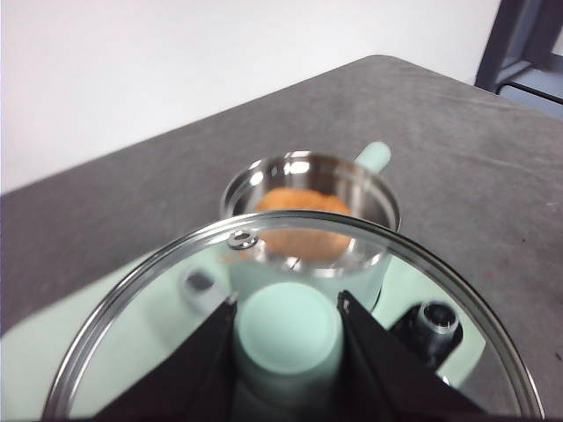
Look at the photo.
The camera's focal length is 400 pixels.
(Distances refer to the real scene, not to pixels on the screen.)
The spot at pixel (392,367) to the spot at pixel (274,135), how far? 63.7 centimeters.
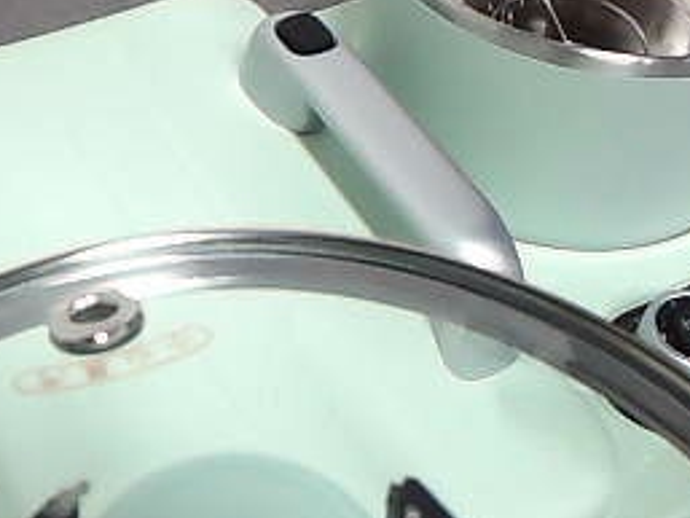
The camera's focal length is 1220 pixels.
The spot at pixel (194,159) to the spot at pixel (487,44), how far? 10.3 centimeters.
